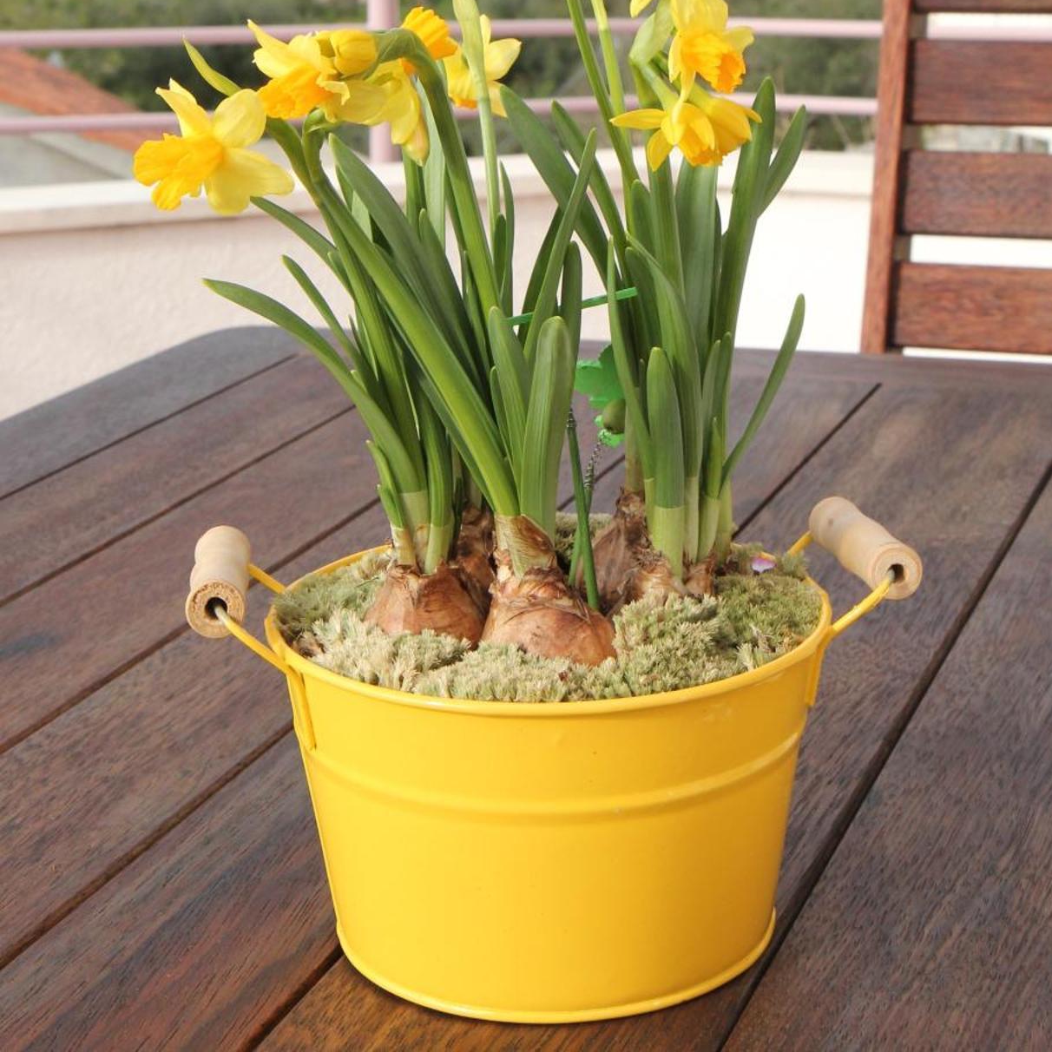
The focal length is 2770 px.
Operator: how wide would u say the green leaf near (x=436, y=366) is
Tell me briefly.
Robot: Maybe 0.012 m.
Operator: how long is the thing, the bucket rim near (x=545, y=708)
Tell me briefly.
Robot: About 0.166 m, I think.
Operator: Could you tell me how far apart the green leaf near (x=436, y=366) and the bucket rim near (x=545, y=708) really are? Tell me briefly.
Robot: Close to 0.115 m.
